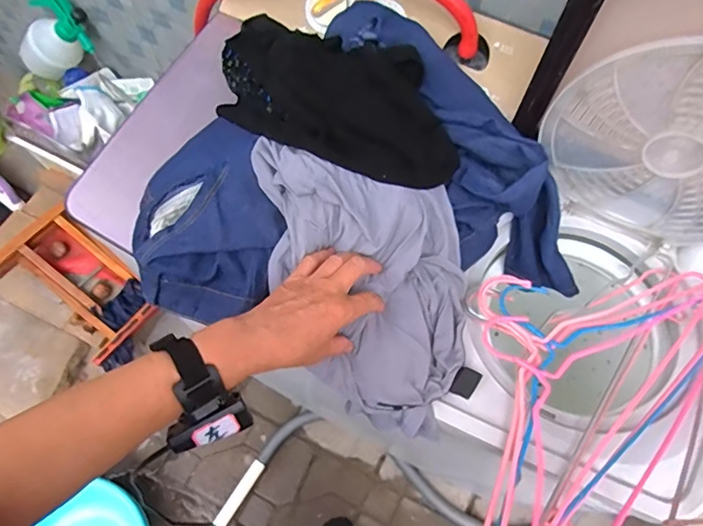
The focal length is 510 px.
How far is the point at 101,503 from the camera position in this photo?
4.041 ft

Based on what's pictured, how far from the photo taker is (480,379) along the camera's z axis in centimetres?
56.8

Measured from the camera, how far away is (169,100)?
678 millimetres

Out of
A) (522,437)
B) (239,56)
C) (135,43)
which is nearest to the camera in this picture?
(522,437)

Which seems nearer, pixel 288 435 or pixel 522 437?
pixel 522 437

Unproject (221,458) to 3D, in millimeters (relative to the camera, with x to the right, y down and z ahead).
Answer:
(-336, 504, 1304)

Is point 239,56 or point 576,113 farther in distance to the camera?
point 239,56

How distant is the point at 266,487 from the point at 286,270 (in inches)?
36.55

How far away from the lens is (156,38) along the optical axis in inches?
42.37

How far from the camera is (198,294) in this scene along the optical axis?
1.783 ft

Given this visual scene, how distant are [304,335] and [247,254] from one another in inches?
4.80

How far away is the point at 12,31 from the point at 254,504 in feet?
4.53

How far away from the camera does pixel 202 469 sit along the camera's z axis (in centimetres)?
127.9

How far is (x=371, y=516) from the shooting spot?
1.22 meters

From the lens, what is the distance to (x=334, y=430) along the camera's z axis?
130.2cm

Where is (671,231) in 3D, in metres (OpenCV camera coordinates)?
(0.397, -0.039, 0.624)

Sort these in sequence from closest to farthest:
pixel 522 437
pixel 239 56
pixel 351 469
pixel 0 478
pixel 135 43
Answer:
pixel 0 478, pixel 522 437, pixel 239 56, pixel 135 43, pixel 351 469

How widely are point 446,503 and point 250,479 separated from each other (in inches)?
19.31

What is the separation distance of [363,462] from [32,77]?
4.038 ft

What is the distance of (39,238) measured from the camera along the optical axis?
1259 mm

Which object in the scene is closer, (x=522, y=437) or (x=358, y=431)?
(x=522, y=437)

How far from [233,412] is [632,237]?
546mm

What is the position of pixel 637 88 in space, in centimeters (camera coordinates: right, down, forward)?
(28.6, -17.5, 50.4)
